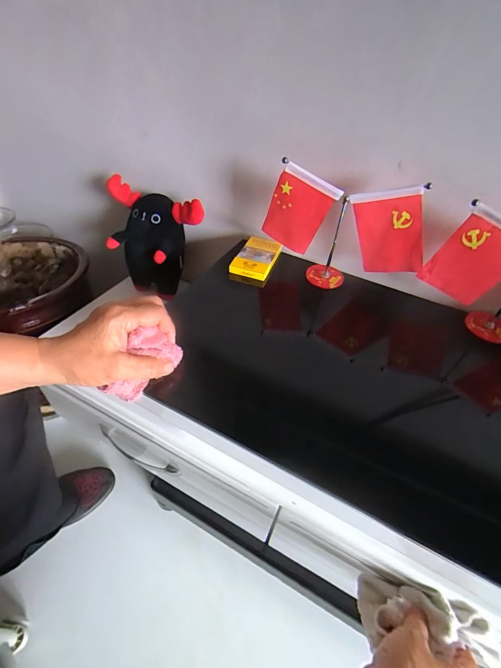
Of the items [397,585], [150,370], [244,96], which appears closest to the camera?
[150,370]

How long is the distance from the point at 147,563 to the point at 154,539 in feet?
0.124

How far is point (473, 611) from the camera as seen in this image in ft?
1.101

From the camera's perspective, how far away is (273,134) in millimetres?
472

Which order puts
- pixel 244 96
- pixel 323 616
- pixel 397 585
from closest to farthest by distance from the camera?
pixel 397 585, pixel 244 96, pixel 323 616

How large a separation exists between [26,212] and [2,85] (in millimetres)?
287

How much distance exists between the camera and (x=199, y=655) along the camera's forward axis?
1.647 ft

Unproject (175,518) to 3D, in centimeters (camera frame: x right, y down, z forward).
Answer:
(-14.4, 35.5, 62.1)

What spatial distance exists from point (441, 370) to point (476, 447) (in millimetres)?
256

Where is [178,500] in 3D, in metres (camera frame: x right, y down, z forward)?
(-0.125, 0.289, 0.561)

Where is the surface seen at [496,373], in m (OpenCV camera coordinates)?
(0.371, 0.060, 0.487)

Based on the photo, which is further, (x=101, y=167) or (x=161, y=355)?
(x=101, y=167)

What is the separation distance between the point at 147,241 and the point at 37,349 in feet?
1.071

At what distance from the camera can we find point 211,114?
1.658 feet

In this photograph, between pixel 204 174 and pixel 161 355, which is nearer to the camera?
pixel 161 355

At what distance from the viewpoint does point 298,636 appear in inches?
19.61

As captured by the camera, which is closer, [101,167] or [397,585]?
[397,585]

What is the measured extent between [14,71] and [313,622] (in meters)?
1.048

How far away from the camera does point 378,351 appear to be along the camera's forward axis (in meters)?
0.553

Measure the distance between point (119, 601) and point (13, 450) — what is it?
0.391 m

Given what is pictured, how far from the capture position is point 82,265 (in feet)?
2.121

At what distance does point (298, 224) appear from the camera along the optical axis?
45.6 cm

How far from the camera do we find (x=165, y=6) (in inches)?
16.67
